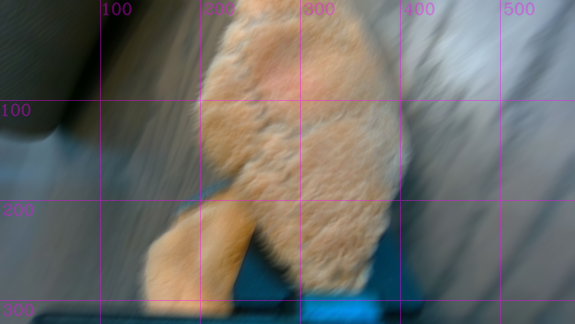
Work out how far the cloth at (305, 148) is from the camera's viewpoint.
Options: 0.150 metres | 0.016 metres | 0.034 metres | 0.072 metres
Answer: 0.072 metres
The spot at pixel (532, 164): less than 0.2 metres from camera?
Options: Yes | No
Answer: Yes
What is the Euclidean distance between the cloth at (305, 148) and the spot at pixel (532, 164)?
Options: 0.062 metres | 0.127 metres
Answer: 0.062 metres
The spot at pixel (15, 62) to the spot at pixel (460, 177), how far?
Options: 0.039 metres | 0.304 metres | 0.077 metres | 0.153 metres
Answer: 0.304 metres
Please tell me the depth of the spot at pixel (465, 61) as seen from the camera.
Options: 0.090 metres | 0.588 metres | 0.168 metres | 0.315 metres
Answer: 0.090 metres
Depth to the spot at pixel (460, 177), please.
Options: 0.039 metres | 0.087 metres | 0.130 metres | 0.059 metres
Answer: 0.087 metres
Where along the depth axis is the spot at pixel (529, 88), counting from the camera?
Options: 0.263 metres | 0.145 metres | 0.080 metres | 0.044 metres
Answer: 0.080 metres
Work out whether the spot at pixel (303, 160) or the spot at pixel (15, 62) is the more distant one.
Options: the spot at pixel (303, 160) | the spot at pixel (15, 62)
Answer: the spot at pixel (15, 62)
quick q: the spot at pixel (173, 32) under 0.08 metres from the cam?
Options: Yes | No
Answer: No
